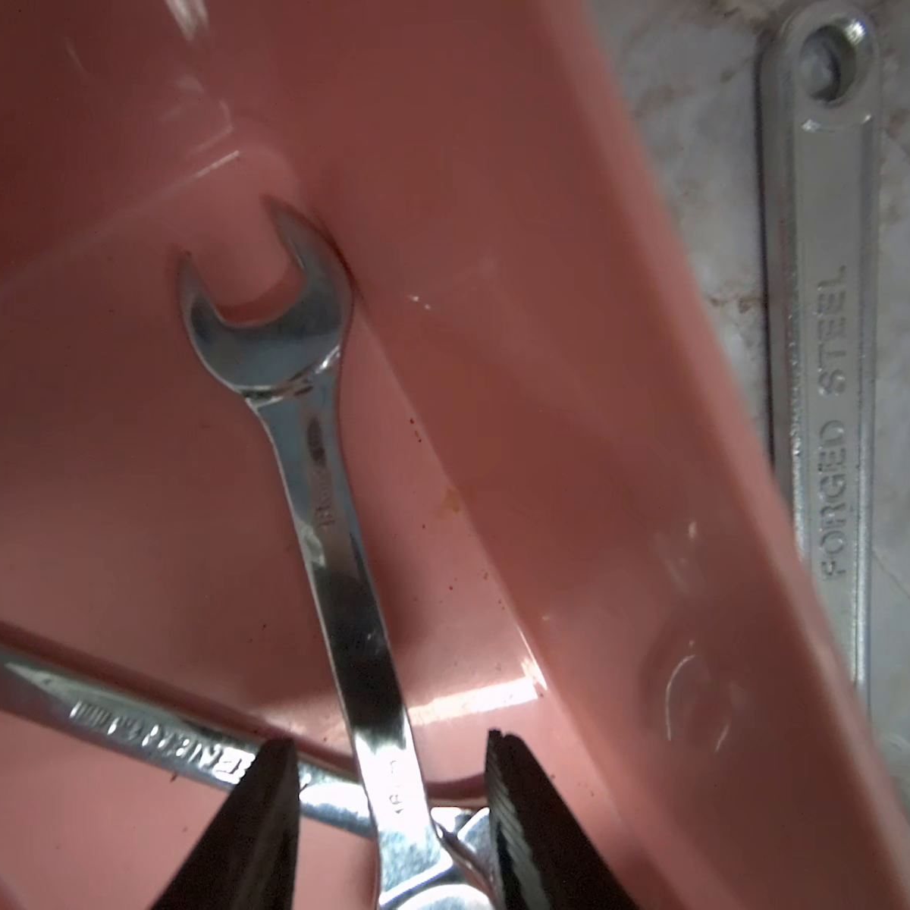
[request] For the thinner chrome wrench seen at 821,61, what's the left/right correction for the gripper (cm)? Tell me briefly.
[reply] 9.5 cm right, more or less.
[request] Is moving up or moving down in the wrist cam view what aims the gripper at the thinner chrome wrench seen at 821,61? Tell me briefly.
[reply] Should be up.
[request] Please estimate how far the thinner chrome wrench seen at 821,61 lies ahead of the gripper tips along its pointing axis. [cm] Tell me briefly.
[reply] Close to 7.8 cm.
